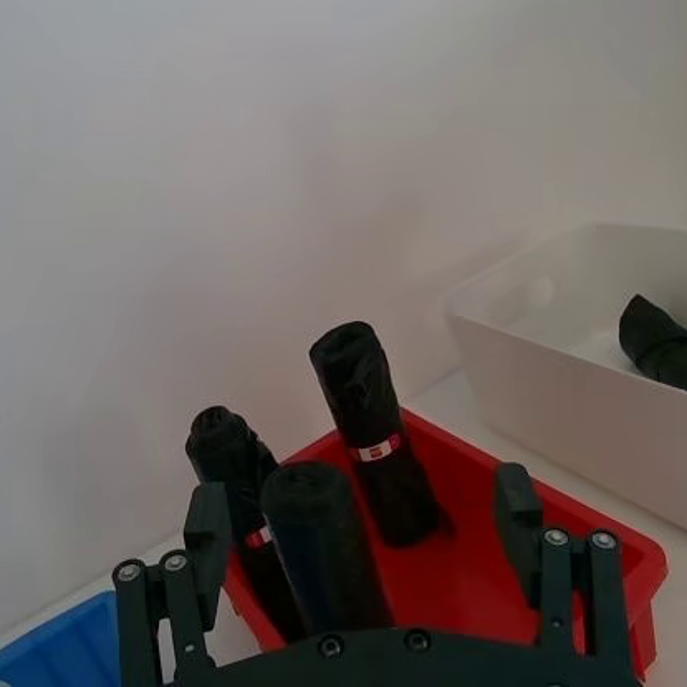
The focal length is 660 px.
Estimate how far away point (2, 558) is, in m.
0.473
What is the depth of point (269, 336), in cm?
54.9
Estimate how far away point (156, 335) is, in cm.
50.3
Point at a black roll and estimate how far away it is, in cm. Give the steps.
Position in the image: (348, 356)
Endpoints: (346, 446), (403, 424)
Size in pixels = √((403 − 346)² + (446 − 424)²) = 61 px
True size ≈ 3.9 cm
Depth = focal length × true size ÷ size in pixels = 660 × 3.9 ÷ 61 = 42.2 cm
